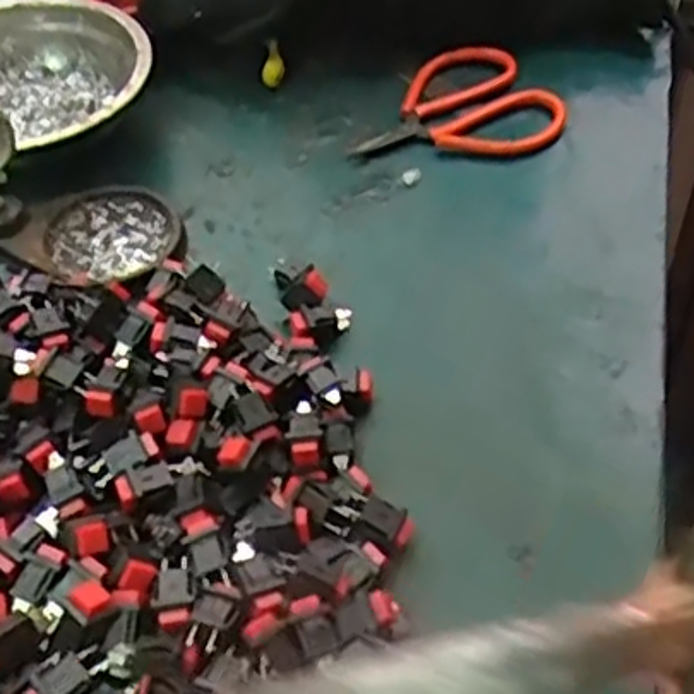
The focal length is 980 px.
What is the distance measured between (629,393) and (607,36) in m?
0.229

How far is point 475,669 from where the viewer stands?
16.0 cm

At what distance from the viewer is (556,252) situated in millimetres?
444

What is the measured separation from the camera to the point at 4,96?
0.505 m

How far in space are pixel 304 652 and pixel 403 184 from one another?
243mm

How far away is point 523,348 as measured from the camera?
1.355 ft

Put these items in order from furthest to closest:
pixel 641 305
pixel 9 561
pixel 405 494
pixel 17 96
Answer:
pixel 17 96 → pixel 641 305 → pixel 405 494 → pixel 9 561

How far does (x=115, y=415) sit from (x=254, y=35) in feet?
0.804

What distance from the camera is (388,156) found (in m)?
0.487

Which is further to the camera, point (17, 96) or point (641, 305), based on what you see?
point (17, 96)

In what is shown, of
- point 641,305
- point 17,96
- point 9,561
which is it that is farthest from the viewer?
point 17,96

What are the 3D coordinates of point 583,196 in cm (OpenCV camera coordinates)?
(11.3, -7.2, 46.1)

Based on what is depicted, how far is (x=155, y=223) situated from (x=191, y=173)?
43mm

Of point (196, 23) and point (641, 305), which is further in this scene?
point (196, 23)

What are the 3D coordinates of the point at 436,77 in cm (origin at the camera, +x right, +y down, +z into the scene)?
(4.9, -14.7, 52.6)

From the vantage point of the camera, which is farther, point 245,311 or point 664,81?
point 664,81

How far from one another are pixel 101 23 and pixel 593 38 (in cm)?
26.7

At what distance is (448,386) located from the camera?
0.403 metres

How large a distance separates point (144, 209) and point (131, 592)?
203mm

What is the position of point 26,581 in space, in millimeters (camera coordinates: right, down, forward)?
(-104, 76, 326)

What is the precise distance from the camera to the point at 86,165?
48.0cm

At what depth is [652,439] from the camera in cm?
38.5

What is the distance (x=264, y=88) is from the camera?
520 millimetres
